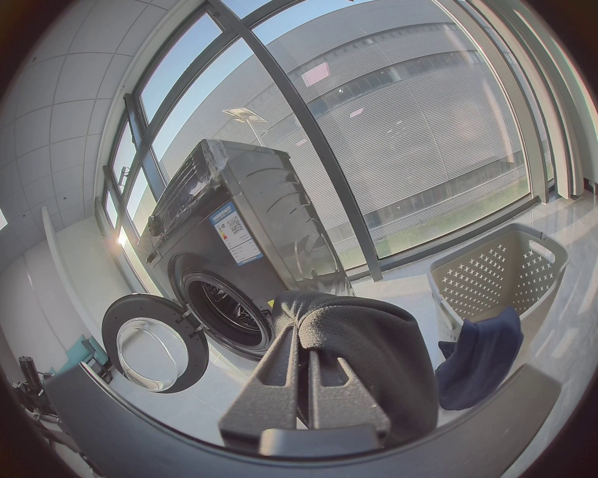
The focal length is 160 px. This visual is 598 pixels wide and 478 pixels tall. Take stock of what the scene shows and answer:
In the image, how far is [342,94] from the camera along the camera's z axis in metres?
0.717

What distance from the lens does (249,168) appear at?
0.313 metres

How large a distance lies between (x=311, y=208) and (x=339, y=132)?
59.6 centimetres

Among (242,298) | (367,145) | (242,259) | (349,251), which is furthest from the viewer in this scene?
(349,251)

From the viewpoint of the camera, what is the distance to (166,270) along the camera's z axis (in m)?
0.444

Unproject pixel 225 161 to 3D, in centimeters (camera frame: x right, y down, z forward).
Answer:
(-12.9, -13.5, 25.1)

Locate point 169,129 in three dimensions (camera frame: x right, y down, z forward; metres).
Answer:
(-1.235, -1.036, 1.083)

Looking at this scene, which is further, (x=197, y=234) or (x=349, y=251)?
(x=349, y=251)

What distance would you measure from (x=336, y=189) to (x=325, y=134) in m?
0.369

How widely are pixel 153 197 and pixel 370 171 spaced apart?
192.4cm

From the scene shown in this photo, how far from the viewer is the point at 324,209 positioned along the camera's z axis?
1001 millimetres

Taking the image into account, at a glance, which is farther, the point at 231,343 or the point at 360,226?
the point at 360,226

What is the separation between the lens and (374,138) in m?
0.778

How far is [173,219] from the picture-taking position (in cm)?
30.6

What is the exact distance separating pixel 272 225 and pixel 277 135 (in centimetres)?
83.9

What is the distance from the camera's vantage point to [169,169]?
125.5cm

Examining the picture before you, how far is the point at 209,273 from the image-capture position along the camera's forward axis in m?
0.368
